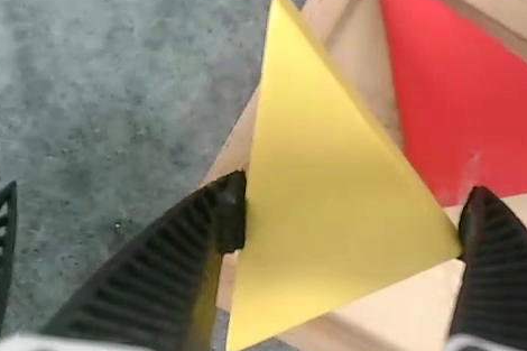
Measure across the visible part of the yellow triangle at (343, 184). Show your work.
Actual span ≈ 4.0 cm
Edge pixels: (248, 172), (430, 195)
Span in pixels = sqrt((430 - 248)^2 + (195 - 172)^2) = 183 px
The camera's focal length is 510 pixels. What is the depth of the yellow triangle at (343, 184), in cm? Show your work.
Distance from the camera = focal length * actual span / span in pixels = 510 * 4.0 / 183 = 11.1 cm
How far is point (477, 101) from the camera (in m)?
0.136
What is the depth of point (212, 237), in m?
0.102
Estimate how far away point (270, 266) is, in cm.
12.0
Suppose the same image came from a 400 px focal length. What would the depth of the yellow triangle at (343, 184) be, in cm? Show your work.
Distance from the camera = focal length * actual span / span in pixels = 400 * 4.0 / 183 = 8.7 cm
